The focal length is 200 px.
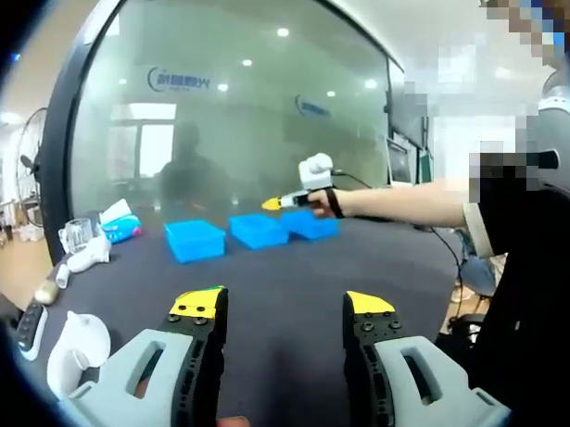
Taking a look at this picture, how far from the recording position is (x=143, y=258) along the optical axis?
13.84 inches

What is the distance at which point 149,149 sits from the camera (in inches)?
19.91

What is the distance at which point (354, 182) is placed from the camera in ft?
3.694

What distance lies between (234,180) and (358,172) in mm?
786

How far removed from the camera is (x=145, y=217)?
1.771 ft

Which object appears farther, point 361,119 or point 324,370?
point 361,119

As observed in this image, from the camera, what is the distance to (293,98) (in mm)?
782

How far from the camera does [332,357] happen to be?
0.164m

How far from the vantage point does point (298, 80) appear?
30.50 inches

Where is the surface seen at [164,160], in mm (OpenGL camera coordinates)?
(-399, 172, -545)

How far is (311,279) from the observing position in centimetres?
33.9

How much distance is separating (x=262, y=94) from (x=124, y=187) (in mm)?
628

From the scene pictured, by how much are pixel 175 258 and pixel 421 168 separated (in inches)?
67.33

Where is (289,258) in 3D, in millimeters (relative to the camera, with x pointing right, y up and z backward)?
(10, -101, -431)

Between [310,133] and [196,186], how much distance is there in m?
0.570

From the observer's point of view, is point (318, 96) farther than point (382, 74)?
No

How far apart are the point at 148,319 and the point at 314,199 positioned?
0.388 meters

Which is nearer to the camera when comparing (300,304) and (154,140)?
(300,304)

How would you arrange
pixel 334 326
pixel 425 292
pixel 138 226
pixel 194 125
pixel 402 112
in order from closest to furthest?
pixel 334 326
pixel 425 292
pixel 138 226
pixel 194 125
pixel 402 112

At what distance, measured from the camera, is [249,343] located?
0.184 meters

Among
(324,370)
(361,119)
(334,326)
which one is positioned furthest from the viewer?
(361,119)

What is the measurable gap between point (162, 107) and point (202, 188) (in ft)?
1.075

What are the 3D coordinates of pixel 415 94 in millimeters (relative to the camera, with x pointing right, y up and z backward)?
(824, 753, -864)
